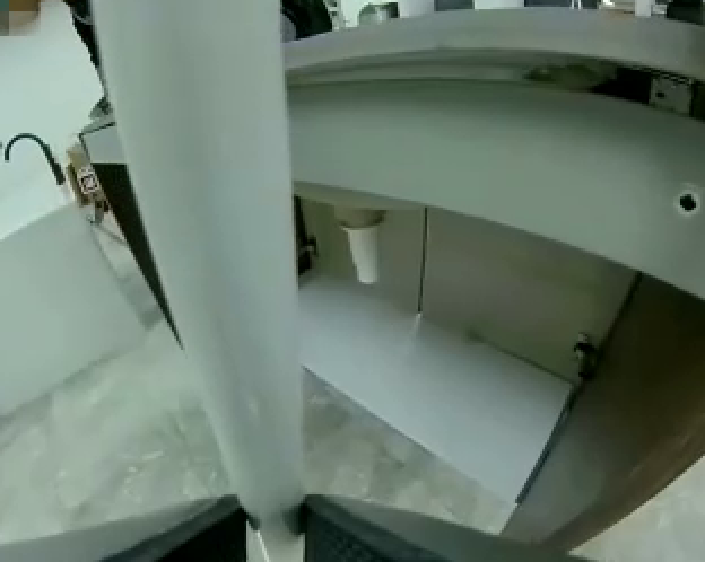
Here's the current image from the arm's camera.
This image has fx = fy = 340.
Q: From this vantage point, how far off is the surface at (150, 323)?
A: Estimated at 1200 mm.
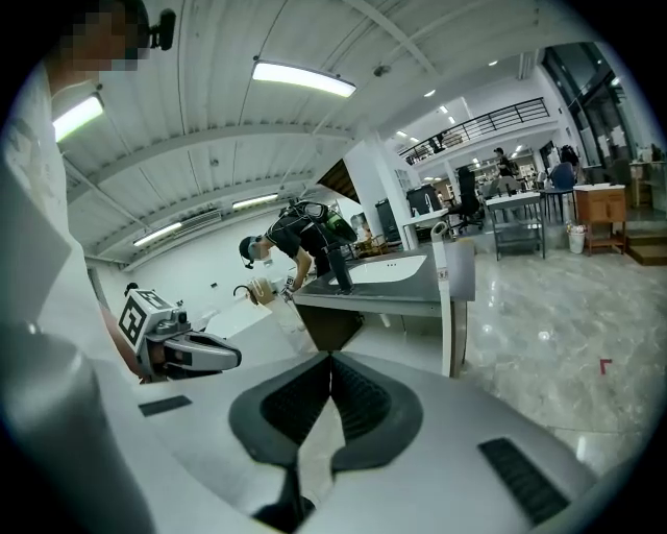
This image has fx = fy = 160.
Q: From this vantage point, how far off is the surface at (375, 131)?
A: Estimated at 2293 mm.
